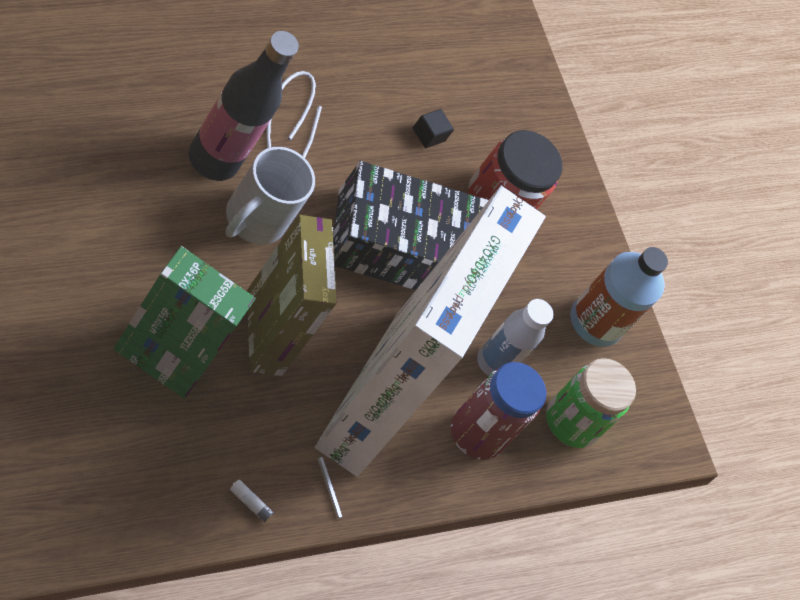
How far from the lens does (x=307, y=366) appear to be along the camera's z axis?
274.1cm

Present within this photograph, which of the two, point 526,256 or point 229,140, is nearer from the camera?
point 229,140

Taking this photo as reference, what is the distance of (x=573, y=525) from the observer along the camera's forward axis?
370.8cm

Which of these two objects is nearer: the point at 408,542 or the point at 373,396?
the point at 373,396

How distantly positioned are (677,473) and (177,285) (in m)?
0.657

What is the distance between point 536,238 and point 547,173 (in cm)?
10.2

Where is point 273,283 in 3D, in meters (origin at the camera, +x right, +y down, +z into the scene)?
(-0.132, -0.017, 2.673)

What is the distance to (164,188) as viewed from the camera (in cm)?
277.9

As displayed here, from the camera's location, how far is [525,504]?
2763 mm

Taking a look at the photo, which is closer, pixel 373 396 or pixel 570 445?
pixel 373 396

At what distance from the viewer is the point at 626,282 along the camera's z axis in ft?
9.223

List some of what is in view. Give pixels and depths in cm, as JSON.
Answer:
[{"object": "jar", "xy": [519, 168], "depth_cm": 285.6}, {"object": "bottle", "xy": [515, 336], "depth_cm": 275.6}]

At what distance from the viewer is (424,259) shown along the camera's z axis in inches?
109.71

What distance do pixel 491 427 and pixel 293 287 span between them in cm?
26.9

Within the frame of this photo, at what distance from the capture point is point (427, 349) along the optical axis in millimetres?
2487

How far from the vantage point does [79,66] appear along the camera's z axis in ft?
9.228

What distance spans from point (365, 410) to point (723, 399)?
4.650ft

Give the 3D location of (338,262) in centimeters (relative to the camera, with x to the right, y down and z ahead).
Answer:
(-6.7, -4.1, 280.8)
